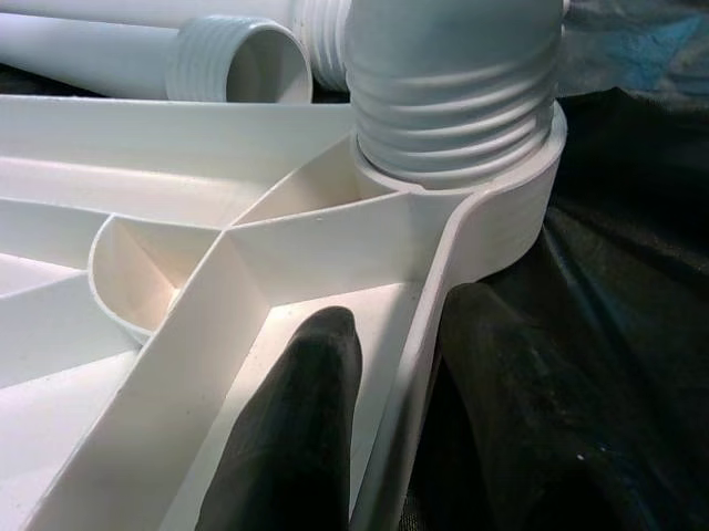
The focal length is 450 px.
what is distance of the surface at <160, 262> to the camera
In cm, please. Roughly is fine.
About 15 centimetres.
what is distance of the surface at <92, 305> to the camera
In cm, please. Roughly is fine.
About 13 centimetres.
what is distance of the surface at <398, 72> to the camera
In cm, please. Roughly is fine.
About 10 centimetres.
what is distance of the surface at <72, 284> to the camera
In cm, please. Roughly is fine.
About 13 centimetres.
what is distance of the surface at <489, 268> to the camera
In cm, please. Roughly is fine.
About 13 centimetres.
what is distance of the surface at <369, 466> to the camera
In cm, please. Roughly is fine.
About 7 centimetres.
